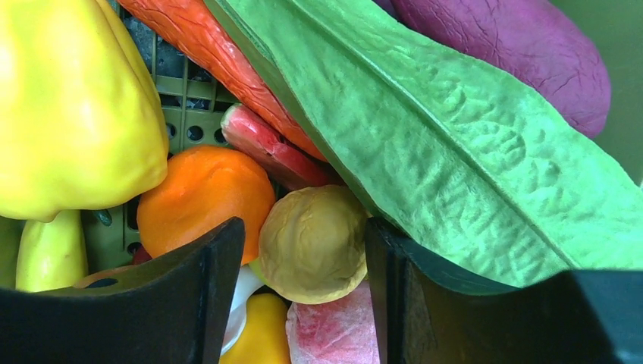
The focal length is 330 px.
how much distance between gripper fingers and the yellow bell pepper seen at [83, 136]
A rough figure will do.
91 mm.

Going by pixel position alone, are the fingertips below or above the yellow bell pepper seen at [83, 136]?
Below.

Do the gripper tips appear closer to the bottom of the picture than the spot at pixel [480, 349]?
No.

